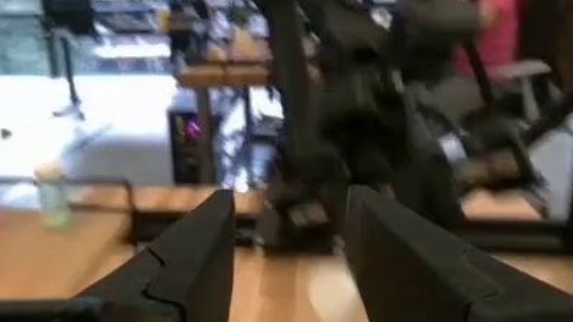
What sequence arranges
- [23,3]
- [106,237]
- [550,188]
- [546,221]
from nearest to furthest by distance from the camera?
1. [106,237]
2. [546,221]
3. [550,188]
4. [23,3]

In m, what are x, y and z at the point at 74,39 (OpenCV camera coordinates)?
(-2.043, -1.163, 4.261)

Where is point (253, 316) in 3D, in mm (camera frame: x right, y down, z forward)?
(-39, 173, 534)

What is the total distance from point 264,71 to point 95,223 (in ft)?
5.140

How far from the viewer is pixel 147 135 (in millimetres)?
3415

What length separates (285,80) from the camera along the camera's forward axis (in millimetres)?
589

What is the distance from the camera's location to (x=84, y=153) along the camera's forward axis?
3.083 m

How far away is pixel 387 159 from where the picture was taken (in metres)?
0.344

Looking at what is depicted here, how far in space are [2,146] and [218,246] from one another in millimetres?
3745

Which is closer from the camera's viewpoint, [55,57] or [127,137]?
[127,137]

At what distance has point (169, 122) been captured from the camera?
2.657 metres

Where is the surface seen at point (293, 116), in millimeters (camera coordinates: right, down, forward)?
(8, -56, 578)

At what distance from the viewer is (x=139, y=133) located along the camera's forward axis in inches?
135.94

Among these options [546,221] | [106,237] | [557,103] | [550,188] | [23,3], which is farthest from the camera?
[23,3]

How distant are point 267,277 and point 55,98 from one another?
4.333 metres

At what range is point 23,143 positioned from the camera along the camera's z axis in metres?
3.253

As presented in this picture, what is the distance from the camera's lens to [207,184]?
224.6 cm

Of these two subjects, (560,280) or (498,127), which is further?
(560,280)

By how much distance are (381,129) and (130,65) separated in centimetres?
441.1

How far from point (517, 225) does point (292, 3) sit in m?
0.436

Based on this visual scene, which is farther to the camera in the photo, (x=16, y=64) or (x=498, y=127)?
(x=16, y=64)

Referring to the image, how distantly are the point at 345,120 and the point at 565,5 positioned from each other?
218.0 centimetres

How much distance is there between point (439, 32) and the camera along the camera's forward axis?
13.42 inches
